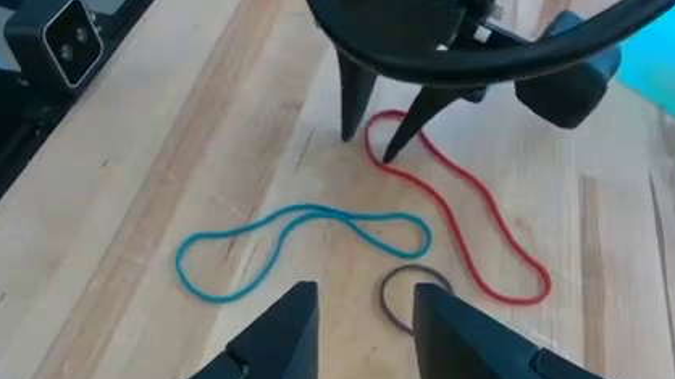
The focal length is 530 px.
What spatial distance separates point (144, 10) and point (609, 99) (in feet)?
1.117

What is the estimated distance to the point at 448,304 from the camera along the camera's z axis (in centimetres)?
9.3

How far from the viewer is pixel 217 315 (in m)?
0.252

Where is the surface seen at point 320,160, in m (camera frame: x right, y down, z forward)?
(-0.010, -0.017, 0.317)

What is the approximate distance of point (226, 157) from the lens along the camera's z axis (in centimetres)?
31.4

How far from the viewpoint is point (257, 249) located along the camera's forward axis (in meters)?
0.276

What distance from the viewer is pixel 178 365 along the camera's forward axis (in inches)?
9.26

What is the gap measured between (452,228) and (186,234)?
14.5 centimetres

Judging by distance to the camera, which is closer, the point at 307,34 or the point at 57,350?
the point at 57,350

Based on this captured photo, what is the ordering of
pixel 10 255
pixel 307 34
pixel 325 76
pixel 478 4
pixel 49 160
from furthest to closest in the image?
1. pixel 307 34
2. pixel 325 76
3. pixel 49 160
4. pixel 10 255
5. pixel 478 4

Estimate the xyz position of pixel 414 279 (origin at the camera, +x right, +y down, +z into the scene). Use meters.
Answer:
(0.039, 0.047, 0.271)

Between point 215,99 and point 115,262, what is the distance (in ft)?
0.421

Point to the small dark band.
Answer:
(412, 292)

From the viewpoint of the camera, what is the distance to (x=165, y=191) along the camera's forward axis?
296 millimetres

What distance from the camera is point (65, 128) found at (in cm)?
32.1

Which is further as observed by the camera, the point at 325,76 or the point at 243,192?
the point at 325,76

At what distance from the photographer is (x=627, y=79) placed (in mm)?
374

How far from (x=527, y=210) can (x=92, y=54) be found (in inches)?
11.26
